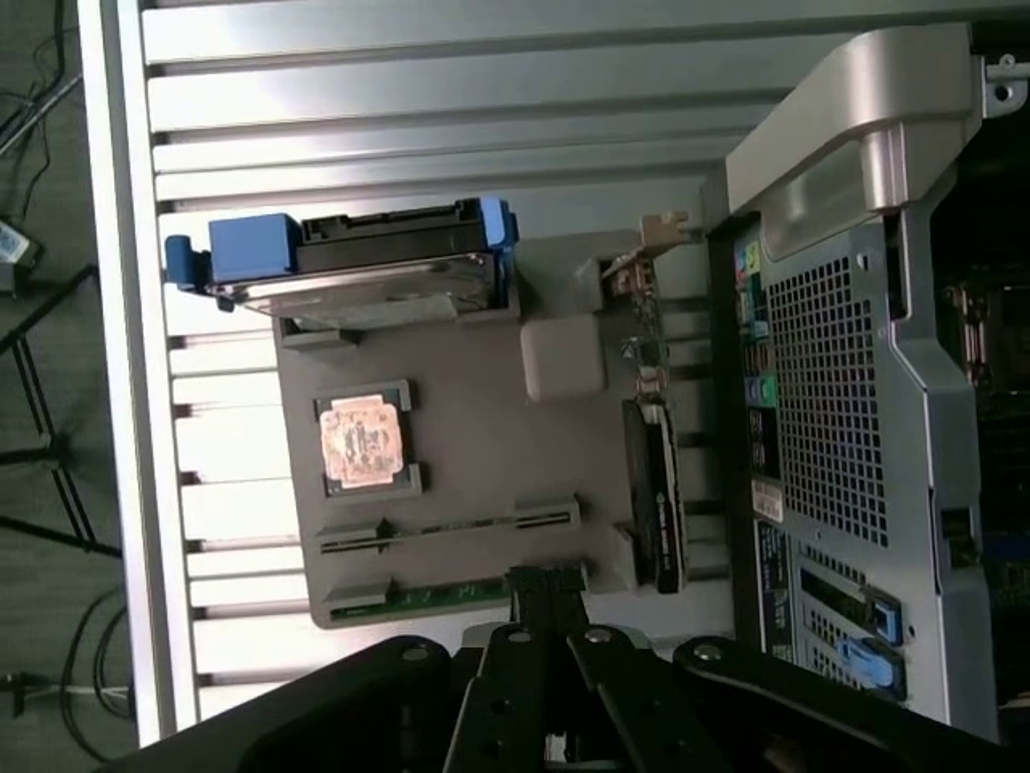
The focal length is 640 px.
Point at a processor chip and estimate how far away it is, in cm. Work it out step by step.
Pixel: (362, 446)
Edge pixels: (355, 398), (367, 484)
Apparent span = √((367 - 355)² + (484 - 398)²) = 87 px
Physical span ≈ 4.8 cm
Depth = focal length · physical span / apparent span = 640 · 4.8 / 87 = 35.3 cm
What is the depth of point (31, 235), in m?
1.196
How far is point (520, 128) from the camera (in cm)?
37.1
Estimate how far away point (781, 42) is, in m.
0.372
